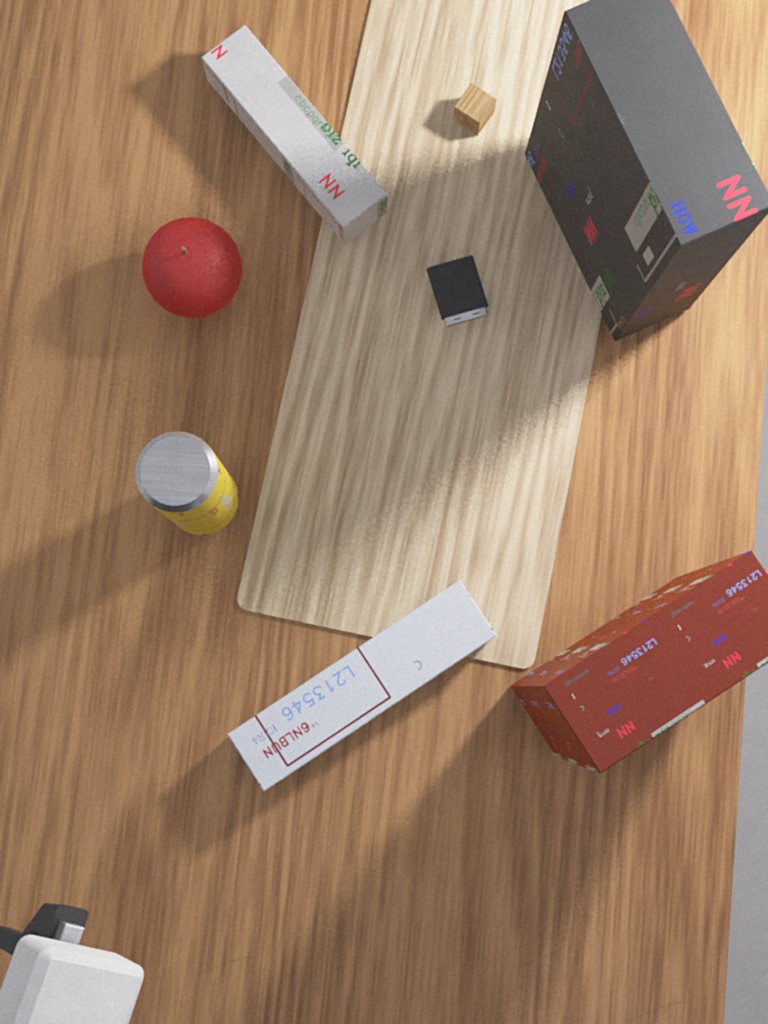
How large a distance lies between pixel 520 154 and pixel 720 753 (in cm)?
47.4

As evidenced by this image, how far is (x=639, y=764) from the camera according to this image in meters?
0.940

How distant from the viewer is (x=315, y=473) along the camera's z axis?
3.163ft

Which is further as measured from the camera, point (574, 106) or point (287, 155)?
point (287, 155)

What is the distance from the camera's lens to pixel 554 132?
35.55 inches

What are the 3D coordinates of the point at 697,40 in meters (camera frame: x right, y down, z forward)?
(0.245, -0.368, 1.014)

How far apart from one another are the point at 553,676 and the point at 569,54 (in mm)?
385

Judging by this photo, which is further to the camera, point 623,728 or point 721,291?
point 721,291

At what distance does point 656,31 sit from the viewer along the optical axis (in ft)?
2.567

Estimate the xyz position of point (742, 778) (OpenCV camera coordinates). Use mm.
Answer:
(477, 355, 1728)

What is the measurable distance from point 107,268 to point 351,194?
19.6 centimetres

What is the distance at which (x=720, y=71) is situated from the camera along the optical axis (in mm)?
1010

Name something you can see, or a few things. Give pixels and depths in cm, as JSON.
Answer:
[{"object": "block", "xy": [474, 109], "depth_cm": 97.8}]

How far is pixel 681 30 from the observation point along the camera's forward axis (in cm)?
78.3

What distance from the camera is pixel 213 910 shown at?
925 millimetres

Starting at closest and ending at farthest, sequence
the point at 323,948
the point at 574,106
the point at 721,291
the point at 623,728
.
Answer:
the point at 623,728 → the point at 574,106 → the point at 323,948 → the point at 721,291

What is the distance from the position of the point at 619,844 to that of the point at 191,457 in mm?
413

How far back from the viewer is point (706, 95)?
777 millimetres
